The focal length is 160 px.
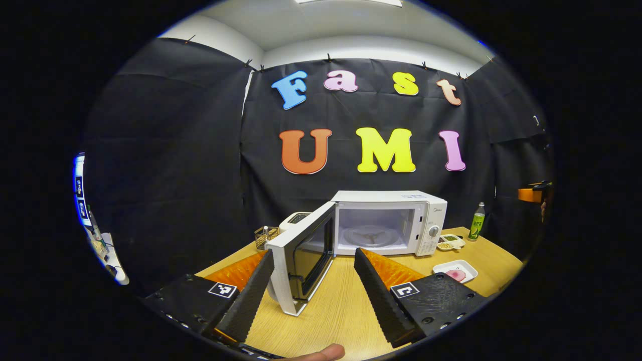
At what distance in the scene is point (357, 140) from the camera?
891mm

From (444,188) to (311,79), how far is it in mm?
1219

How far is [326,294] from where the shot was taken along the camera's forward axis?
1.037 feet

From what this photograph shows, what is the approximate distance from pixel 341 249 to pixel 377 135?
0.73 meters

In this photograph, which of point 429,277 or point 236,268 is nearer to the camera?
point 429,277

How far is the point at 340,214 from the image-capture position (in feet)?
1.81

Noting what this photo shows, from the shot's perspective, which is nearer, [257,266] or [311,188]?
[257,266]

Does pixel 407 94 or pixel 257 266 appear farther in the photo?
pixel 407 94

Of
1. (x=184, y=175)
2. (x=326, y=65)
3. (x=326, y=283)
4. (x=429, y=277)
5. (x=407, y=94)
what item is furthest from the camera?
(x=326, y=65)

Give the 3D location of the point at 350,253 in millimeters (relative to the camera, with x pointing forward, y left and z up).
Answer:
(534, -114, -297)

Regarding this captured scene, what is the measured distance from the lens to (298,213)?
2.136 feet

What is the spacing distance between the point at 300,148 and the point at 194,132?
66.1cm

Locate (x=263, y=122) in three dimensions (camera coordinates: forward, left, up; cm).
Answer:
(97.2, 38.4, 46.5)

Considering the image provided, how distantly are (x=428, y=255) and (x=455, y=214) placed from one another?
56.6cm

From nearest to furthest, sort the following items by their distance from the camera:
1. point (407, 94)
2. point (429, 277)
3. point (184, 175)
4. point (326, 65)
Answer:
point (429, 277) → point (184, 175) → point (407, 94) → point (326, 65)

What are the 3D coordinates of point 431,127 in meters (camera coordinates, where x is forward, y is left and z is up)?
(0.786, -0.718, 0.406)

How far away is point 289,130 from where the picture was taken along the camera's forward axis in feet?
3.12

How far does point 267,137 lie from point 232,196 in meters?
0.49

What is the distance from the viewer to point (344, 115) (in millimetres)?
898

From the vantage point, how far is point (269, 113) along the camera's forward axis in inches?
38.20

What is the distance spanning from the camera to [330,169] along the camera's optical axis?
2.998ft

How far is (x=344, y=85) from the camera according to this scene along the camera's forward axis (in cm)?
88.8

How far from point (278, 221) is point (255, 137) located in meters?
0.65
